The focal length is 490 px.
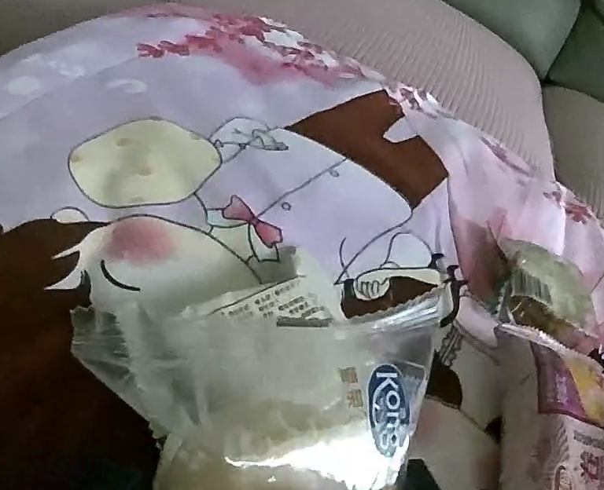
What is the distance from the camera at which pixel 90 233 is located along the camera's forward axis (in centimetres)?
16.8

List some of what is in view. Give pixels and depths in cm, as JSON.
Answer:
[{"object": "blue logo", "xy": [390, 411], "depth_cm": 9.4}]

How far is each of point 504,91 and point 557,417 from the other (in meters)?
0.490

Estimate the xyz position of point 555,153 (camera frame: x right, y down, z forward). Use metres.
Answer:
(0.311, -0.126, 0.535)

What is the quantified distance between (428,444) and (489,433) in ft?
0.105

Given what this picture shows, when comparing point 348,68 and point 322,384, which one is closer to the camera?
point 322,384

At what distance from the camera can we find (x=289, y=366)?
0.091 m

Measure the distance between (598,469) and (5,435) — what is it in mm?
196

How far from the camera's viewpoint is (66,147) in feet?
0.644

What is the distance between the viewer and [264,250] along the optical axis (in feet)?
0.615

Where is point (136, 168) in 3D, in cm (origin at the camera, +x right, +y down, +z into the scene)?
(-6.9, -3.5, 19.7)

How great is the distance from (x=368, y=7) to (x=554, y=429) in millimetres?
559

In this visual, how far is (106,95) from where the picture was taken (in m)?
0.232

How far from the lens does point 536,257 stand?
9.13 inches

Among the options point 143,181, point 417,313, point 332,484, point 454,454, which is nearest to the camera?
point 332,484

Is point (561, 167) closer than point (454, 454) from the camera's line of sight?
No

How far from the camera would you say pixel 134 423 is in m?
0.129

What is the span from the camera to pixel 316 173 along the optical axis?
9.11 inches
